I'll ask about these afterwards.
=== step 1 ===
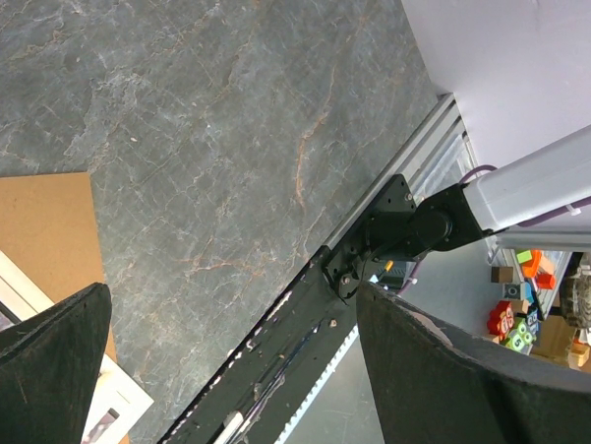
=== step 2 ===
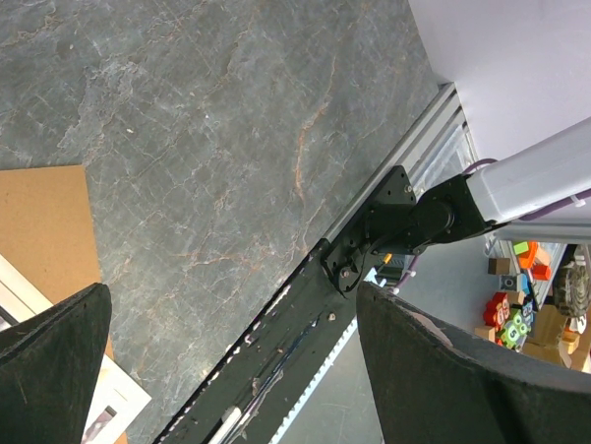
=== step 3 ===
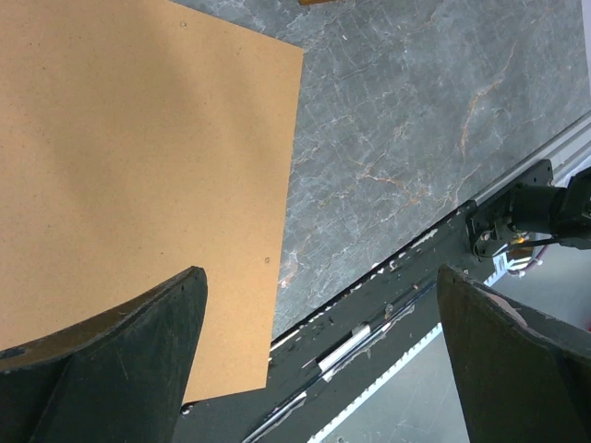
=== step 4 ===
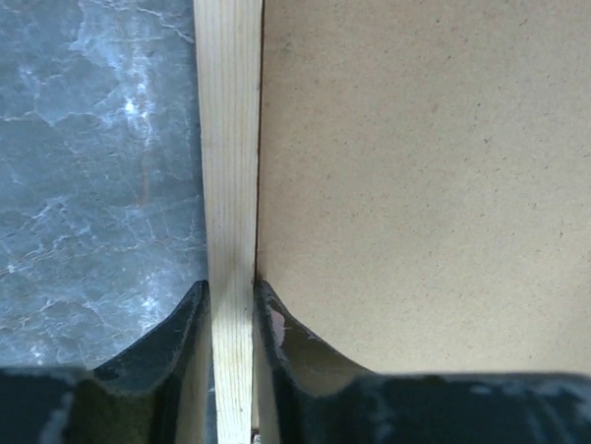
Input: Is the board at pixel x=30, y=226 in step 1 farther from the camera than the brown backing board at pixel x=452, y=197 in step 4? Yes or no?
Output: yes
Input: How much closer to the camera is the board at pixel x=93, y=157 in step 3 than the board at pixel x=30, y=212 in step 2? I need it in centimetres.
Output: 4.1cm
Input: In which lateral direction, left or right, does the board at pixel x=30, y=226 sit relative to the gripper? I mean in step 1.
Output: left
